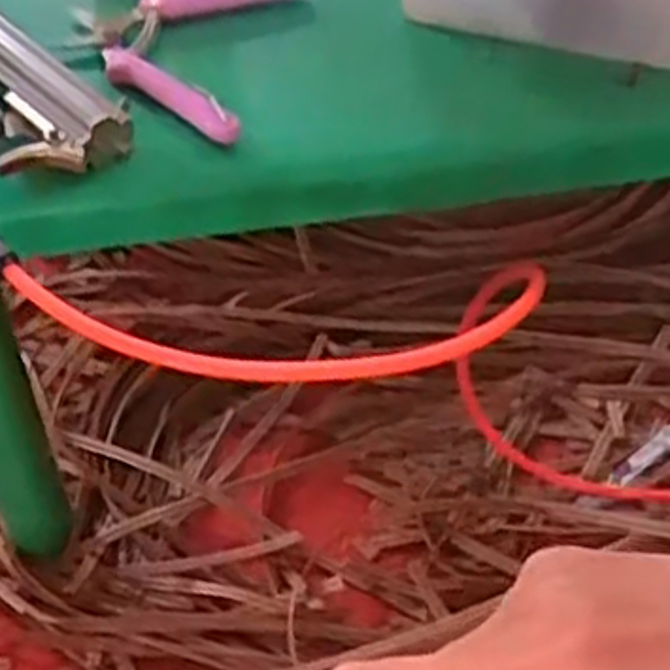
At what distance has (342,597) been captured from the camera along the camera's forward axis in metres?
0.989

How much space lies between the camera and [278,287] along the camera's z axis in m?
1.249

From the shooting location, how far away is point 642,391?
3.890 feet

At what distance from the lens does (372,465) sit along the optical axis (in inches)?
43.52

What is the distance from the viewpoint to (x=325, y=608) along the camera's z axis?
978 mm

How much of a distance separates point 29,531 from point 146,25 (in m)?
0.462

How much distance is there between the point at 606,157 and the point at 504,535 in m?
0.481

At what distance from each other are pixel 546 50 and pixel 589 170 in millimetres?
89

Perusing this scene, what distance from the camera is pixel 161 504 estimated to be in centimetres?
104.0

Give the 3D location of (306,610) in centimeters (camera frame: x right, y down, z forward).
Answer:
(-2.4, 23.0, 96.6)

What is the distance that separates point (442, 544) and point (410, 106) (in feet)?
1.607

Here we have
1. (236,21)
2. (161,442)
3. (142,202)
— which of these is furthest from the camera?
(161,442)

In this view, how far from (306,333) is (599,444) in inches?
12.07

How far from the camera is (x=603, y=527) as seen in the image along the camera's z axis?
1037 millimetres

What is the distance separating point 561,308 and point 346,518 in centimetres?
35.6

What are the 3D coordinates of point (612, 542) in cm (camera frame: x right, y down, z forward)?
(23.7, 17.9, 102.4)

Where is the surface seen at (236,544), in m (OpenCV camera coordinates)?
(-0.087, 0.185, 1.017)

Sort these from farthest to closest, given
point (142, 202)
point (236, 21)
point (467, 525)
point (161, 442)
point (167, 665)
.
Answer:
1. point (161, 442)
2. point (467, 525)
3. point (167, 665)
4. point (236, 21)
5. point (142, 202)

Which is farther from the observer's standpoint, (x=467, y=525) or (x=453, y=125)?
(x=467, y=525)

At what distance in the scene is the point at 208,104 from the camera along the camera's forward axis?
0.613 m

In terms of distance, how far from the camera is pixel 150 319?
1.177 meters

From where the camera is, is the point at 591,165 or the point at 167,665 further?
the point at 167,665

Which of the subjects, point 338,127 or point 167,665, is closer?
point 338,127
